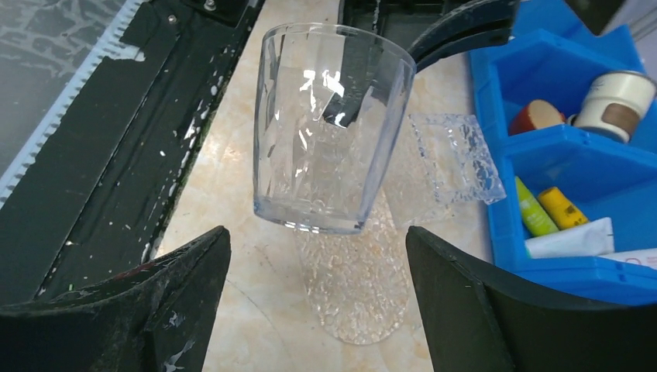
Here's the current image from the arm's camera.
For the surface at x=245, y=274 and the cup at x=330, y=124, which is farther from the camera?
the surface at x=245, y=274
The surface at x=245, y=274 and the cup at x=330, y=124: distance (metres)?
0.217 metres
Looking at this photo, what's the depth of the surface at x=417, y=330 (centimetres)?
34.9 centimetres
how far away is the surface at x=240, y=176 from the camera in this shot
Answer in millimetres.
350 millimetres
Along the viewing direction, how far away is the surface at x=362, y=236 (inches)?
14.5 inches
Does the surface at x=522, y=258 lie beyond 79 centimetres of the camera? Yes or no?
no
